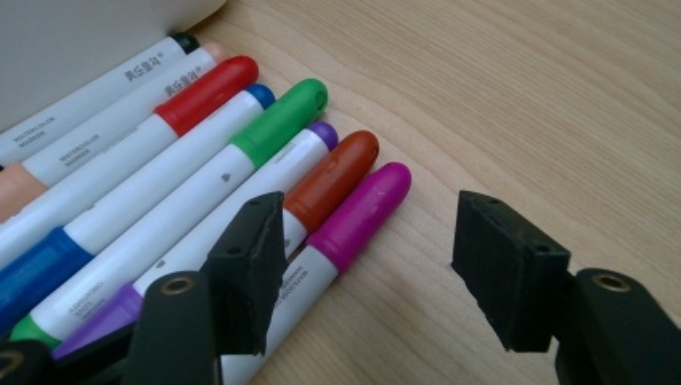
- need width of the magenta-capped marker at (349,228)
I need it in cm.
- approx. 1.5 cm
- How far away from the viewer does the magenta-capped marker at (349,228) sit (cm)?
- approx. 11.9 cm
